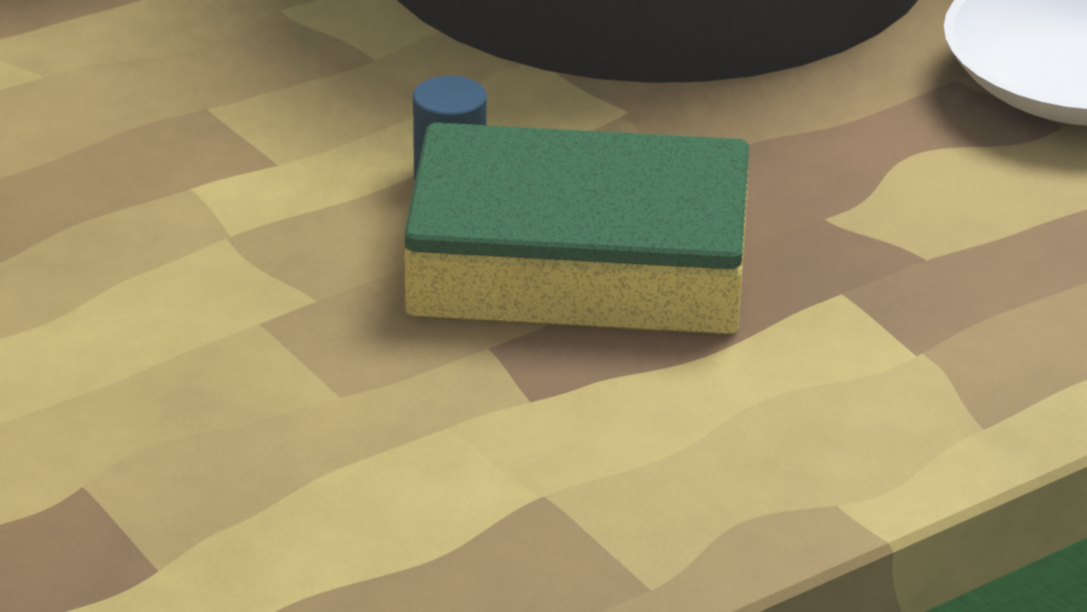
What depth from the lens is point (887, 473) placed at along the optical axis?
939 mm

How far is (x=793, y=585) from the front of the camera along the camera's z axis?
2.952 ft

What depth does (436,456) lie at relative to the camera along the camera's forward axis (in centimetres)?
94.3

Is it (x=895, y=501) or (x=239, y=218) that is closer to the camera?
(x=895, y=501)

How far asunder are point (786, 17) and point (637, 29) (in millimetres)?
48

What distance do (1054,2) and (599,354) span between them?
23.7cm

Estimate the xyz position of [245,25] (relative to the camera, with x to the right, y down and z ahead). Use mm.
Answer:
(-97, -91, 1133)

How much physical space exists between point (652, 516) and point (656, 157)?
0.135 meters

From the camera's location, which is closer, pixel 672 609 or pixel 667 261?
pixel 672 609

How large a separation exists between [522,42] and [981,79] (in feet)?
0.481

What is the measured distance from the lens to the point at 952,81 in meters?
1.109

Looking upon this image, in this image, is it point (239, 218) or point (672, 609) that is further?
point (239, 218)

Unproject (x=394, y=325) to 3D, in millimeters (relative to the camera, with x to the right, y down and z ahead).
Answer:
(-43, 5, 994)

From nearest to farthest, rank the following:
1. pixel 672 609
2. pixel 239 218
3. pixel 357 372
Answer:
pixel 672 609 → pixel 357 372 → pixel 239 218

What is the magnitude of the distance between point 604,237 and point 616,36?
135 millimetres

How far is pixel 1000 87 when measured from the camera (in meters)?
1.069

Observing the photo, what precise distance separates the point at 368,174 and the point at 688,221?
0.394 feet

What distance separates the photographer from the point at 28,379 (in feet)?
3.184

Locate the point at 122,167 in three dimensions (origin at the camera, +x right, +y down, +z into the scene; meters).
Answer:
(-0.128, -0.042, 1.061)

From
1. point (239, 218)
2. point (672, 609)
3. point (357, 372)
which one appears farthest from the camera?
point (239, 218)

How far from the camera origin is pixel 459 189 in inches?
39.35

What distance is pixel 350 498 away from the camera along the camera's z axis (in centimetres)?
92.8

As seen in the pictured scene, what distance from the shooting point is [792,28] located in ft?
3.625
